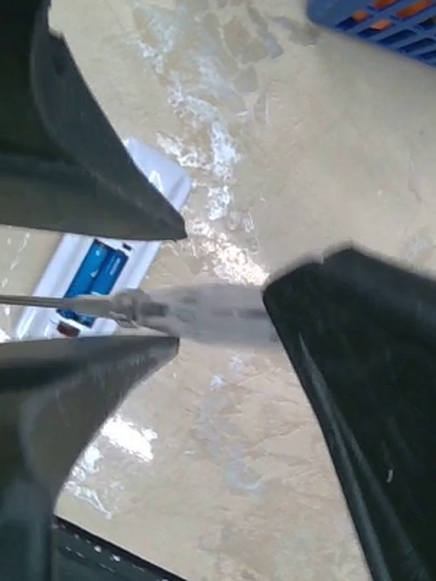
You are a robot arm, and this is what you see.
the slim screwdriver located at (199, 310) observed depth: 4.9 inches
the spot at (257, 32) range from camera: 13.5 inches
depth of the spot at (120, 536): 14.0 inches
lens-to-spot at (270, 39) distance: 13.6 inches
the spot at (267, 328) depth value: 4.5 inches
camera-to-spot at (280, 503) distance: 15.3 inches
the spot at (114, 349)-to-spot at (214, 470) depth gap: 10.6 inches
